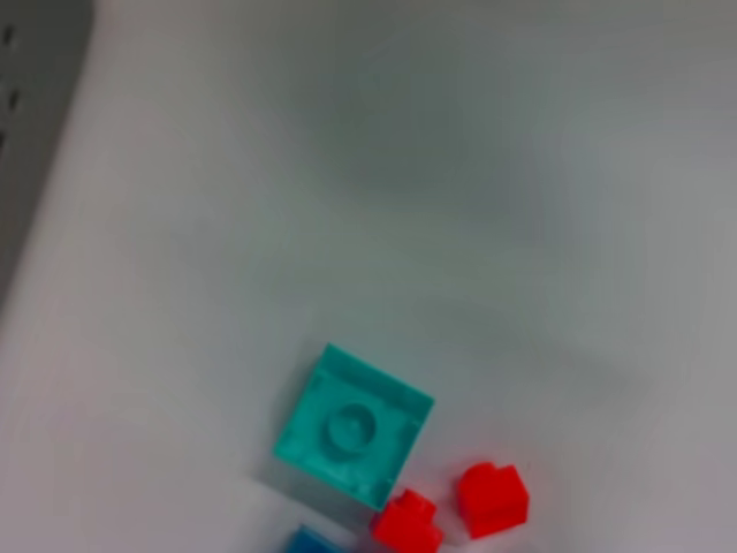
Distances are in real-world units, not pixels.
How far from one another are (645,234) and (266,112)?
0.116 meters

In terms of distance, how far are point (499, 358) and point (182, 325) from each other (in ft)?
0.291

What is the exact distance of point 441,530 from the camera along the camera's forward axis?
0.624ft

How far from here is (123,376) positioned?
0.192 meters

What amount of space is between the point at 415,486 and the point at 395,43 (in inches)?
5.09

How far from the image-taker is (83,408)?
0.624 ft

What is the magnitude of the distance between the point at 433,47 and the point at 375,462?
0.123 metres

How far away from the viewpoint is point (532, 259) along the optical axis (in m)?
0.203

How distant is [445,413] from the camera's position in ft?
0.638

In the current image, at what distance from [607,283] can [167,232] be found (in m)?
0.126

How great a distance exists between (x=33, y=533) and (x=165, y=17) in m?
0.149

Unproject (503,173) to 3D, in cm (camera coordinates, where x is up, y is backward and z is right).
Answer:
(3.2, -20.6, 4.2)

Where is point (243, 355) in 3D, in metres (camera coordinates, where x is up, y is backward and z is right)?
(-0.021, -0.195, -0.032)

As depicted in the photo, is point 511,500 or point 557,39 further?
point 557,39

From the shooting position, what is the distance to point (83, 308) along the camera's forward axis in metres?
0.194

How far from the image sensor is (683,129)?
21.1 centimetres

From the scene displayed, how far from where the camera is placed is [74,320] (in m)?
0.194

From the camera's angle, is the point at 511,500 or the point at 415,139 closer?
the point at 511,500

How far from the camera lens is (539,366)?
0.198 metres

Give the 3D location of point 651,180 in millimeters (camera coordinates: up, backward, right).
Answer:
(30, -208, 86)
